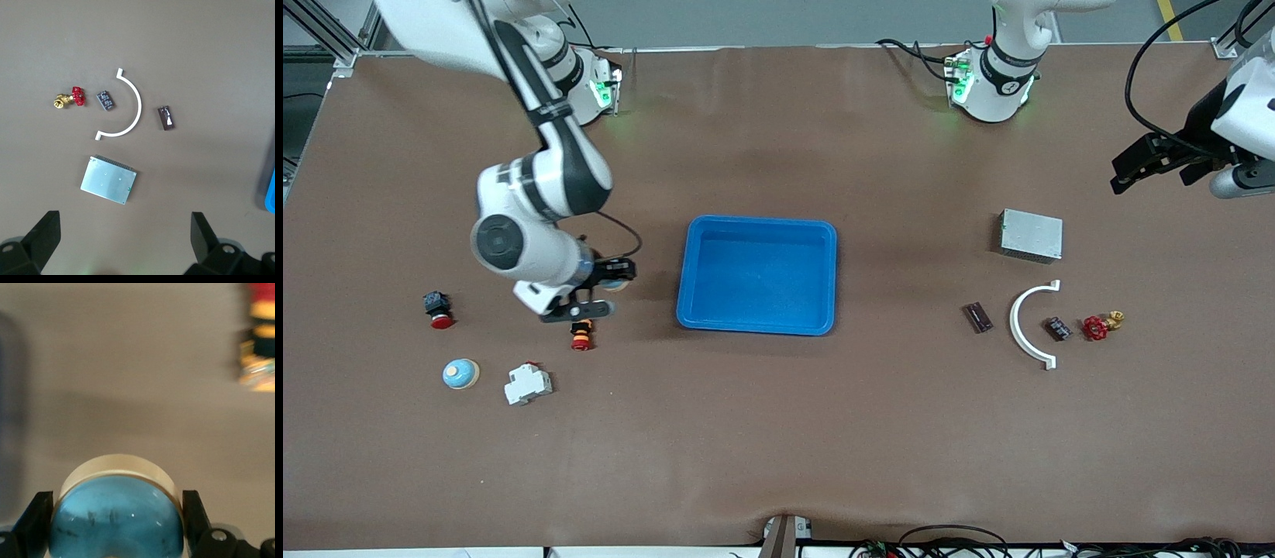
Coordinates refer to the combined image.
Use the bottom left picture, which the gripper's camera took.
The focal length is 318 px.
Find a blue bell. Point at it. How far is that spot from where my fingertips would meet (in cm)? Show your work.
Where the fingertips would meet: at (116, 503), depth: about 16.4 cm
Blue bell: at (116, 531), depth: about 12.0 cm
Forward = object depth - fingertip depth = 12.0 - 16.4 = -4.4 cm
Right of the fingertips: about 0.3 cm
Down from the fingertips: about -0.5 cm
Total distance = sqrt(forward^2 + right^2 + down^2) = sqrt((-4.4)^2 + 0.3^2 + (-0.5)^2) = 4.4 cm
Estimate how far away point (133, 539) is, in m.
0.120
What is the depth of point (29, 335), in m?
0.257
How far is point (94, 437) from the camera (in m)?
0.283
